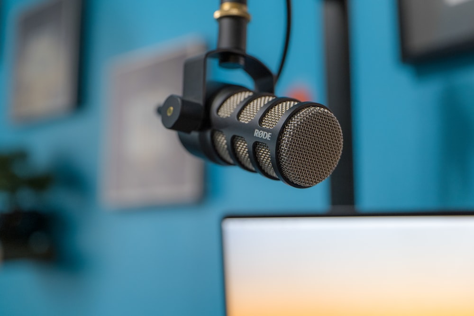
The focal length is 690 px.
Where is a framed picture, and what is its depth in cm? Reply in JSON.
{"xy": [143, 131], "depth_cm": 141.1}
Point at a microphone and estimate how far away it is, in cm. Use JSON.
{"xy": [264, 134], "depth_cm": 53.9}
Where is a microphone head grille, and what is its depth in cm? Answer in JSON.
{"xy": [309, 146], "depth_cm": 53.5}
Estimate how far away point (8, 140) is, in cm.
194.9
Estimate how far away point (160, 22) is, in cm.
144.1
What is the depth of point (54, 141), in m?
1.723
